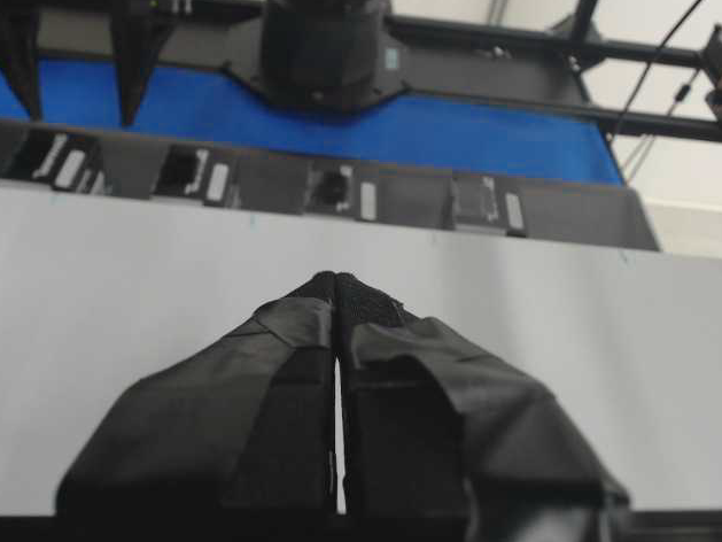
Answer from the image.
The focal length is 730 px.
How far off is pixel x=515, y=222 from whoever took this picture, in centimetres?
Looks like 50.7 centimetres.

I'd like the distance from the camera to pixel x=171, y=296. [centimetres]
34.3 centimetres or so.

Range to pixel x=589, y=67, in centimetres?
The camera is 97.6 centimetres from pixel x=589, y=67.

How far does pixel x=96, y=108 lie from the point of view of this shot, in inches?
That's 26.1 inches.

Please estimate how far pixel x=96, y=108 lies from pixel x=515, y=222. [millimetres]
Straight line: 400 millimetres.

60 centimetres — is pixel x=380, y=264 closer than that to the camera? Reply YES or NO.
YES

